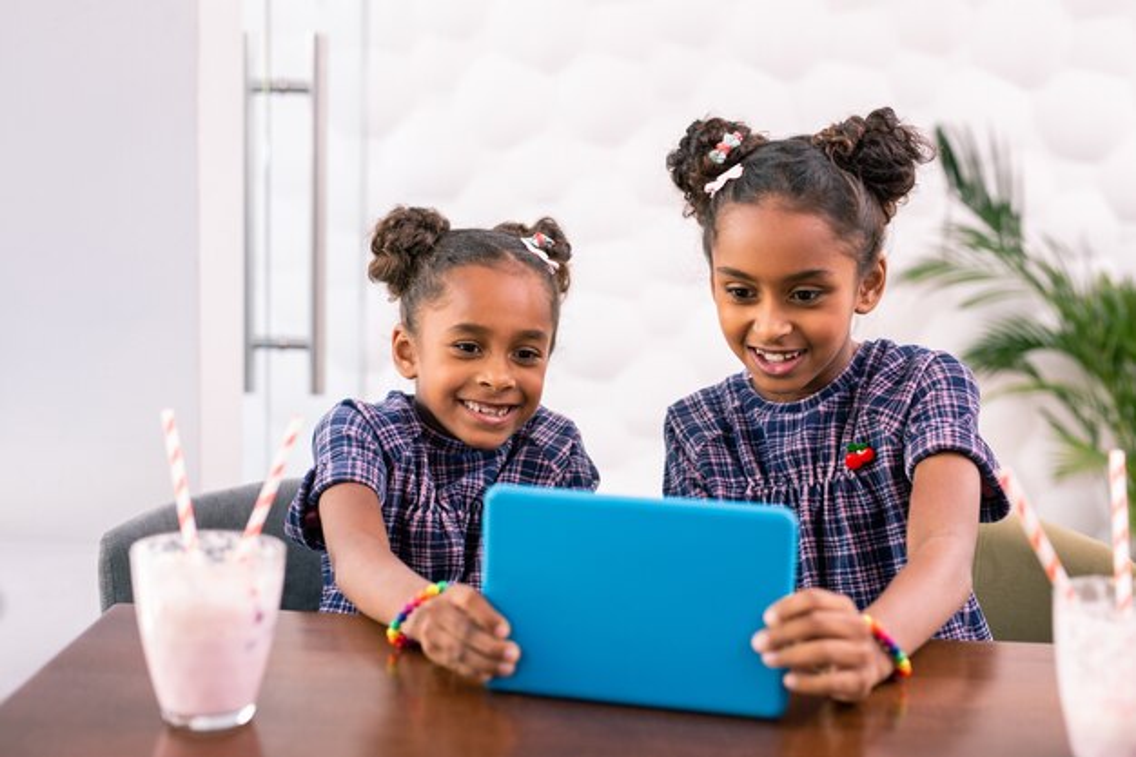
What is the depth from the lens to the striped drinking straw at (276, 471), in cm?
95.7
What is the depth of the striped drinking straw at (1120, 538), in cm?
87.1
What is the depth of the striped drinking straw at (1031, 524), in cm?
88.0
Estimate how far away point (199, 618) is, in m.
0.90
